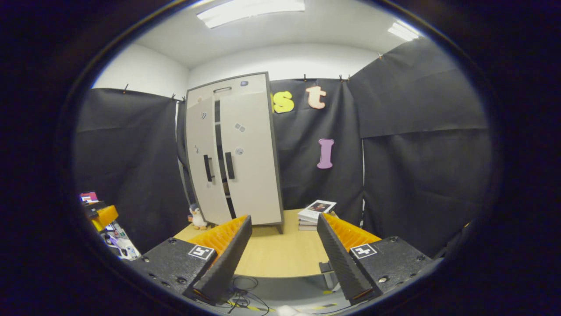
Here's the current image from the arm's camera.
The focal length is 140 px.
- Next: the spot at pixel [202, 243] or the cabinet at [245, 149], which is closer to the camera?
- The spot at pixel [202, 243].
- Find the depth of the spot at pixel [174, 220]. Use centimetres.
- 100.2 centimetres.
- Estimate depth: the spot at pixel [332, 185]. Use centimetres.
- 125.5 centimetres.
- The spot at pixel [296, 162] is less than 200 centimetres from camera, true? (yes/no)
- Yes.
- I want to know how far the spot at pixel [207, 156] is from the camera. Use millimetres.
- 658 millimetres.
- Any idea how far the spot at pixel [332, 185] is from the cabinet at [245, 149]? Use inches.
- 37.4 inches.
